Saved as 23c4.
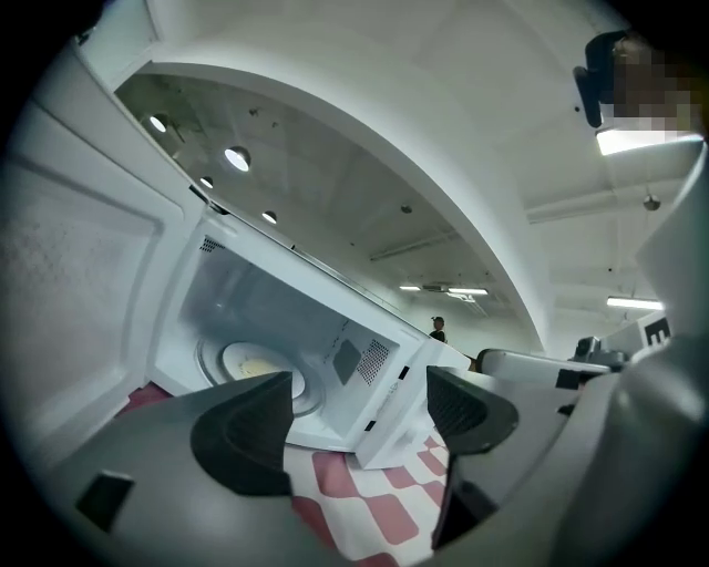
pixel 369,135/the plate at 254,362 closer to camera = plate at 254,362
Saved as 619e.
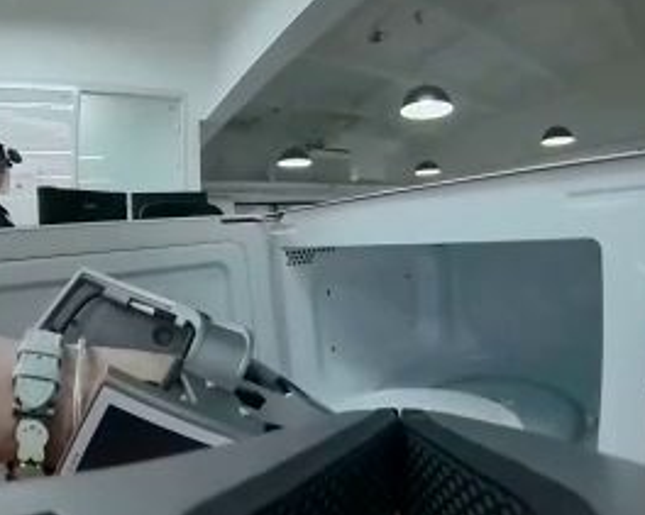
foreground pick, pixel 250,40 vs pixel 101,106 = pixel 250,40
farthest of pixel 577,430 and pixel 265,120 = pixel 265,120
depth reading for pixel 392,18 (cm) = 330
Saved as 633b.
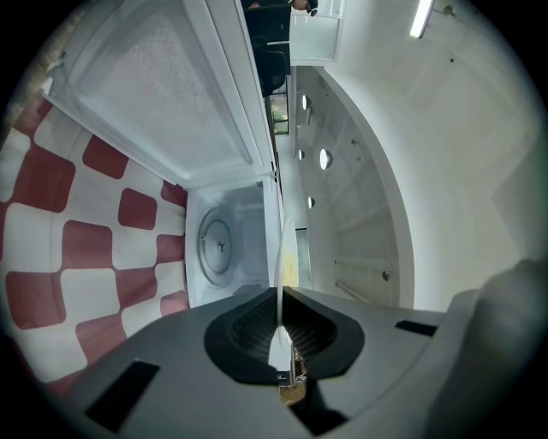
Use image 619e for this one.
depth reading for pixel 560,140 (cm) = 438
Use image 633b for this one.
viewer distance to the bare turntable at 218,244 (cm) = 38
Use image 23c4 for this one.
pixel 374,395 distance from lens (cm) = 22
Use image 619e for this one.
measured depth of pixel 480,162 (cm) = 622
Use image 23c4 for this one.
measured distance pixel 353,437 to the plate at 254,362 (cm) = 21
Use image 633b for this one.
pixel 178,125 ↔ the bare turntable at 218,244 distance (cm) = 33
